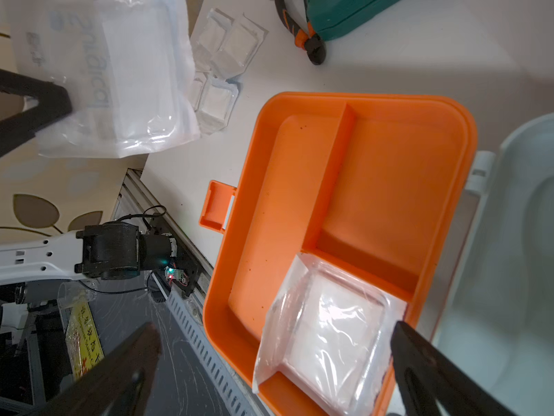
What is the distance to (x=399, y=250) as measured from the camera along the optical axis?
15.9 centimetres

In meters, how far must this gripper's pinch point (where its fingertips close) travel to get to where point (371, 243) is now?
0.105

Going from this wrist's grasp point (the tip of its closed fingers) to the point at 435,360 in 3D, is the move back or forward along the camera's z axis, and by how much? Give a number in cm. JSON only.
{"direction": "back", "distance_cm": 1.9}

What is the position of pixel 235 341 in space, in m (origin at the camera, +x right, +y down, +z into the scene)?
(-0.039, 0.116, 0.219)

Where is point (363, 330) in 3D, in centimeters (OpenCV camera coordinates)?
(5.9, 7.8, 16.2)

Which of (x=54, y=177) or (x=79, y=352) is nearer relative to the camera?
(x=54, y=177)

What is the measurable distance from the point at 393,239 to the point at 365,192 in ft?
0.119

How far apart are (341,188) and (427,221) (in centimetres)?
6.0

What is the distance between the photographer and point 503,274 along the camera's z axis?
0.432ft

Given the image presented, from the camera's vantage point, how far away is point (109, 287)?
1.948 feet

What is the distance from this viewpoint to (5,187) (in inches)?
19.16

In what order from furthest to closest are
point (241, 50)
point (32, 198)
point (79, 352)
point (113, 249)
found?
1. point (79, 352)
2. point (32, 198)
3. point (241, 50)
4. point (113, 249)

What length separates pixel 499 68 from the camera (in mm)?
219

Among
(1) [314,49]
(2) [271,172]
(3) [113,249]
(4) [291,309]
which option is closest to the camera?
(4) [291,309]

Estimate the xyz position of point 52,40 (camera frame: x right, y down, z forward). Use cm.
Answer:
(-15.0, -10.4, 14.9)

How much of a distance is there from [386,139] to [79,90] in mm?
220

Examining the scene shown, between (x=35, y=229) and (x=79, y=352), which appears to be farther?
(x=79, y=352)

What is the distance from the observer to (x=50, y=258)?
32.6 centimetres

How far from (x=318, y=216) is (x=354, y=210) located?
0.027m

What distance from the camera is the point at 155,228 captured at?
494 millimetres

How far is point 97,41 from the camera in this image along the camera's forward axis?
15.4 cm

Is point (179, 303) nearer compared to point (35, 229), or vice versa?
point (179, 303)

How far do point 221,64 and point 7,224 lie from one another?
23.19 inches

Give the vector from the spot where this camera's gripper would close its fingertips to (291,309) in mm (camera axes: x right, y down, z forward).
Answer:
(14, 24, 85)

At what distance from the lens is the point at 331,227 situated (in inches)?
7.35

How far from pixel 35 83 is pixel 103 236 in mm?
268

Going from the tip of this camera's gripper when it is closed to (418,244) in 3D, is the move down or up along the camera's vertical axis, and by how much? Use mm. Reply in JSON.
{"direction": "up", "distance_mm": 27}
